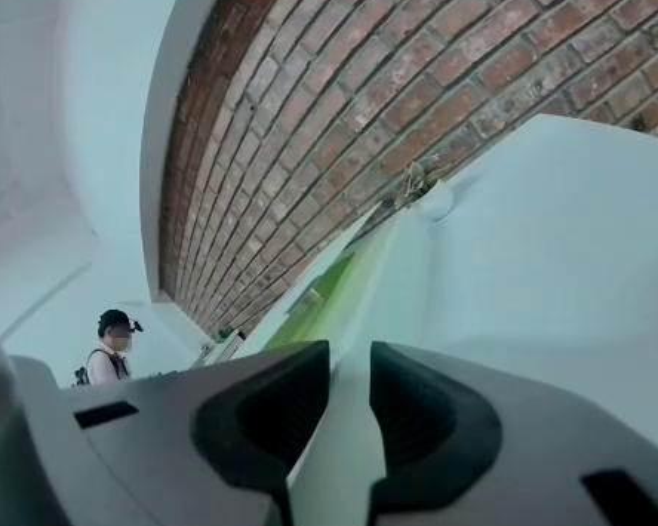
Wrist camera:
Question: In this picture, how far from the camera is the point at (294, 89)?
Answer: 0.396 m.

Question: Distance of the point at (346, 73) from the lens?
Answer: 0.335 m.

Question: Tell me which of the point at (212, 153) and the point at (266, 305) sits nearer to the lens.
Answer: The point at (212, 153).

